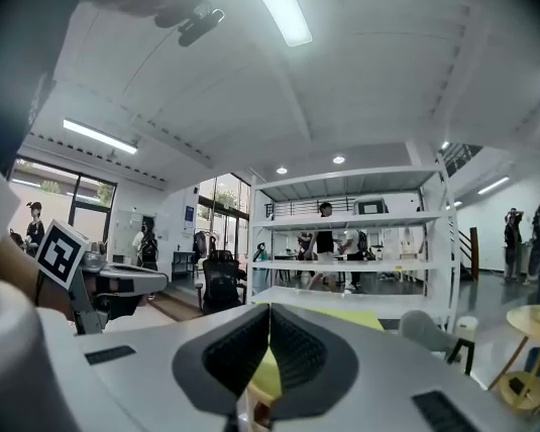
Prompt: does point <201, 153> sit closer to the lens than point <384, 139> does
Response: no

Prompt: Looking at this photo, is point <162, 185> or point <225, 164> farther from where the picture was taken?
Response: point <162, 185>

Prompt: Please estimate how far point <163, 171> lies from point <194, 225>. Report lengths in centimetres.
Response: roughly 194cm

Prompt: What depth would a depth sensor at the camera report for point <163, 171> in centimetres?
Response: roughly 314cm

Prompt: How far is point <356, 103> from me, looking through this camera in centimetres?
Response: roughly 151cm

